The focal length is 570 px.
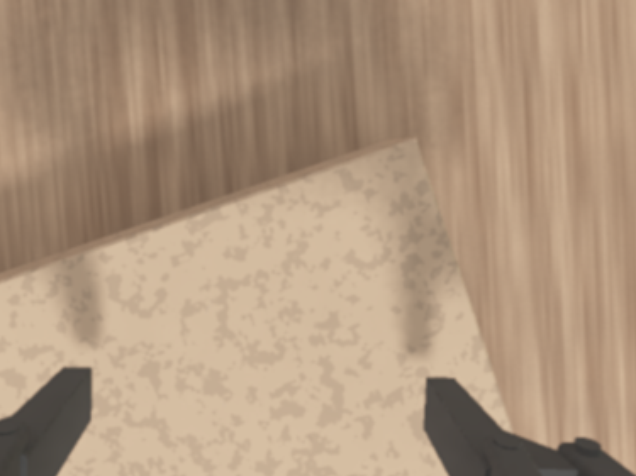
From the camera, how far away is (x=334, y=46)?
190 mm

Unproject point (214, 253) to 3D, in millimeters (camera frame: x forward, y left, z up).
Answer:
(158, 29, -4)

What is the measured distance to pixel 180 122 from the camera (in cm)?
18.9

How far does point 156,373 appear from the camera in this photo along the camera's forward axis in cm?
16.2

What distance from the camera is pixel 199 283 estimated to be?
0.159 m

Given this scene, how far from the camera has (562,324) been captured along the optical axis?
211 mm

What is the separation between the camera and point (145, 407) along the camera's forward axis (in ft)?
0.535

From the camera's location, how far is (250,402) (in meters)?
0.165

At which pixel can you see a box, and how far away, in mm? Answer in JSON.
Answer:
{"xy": [207, 373], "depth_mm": 163}

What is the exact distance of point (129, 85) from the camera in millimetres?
186
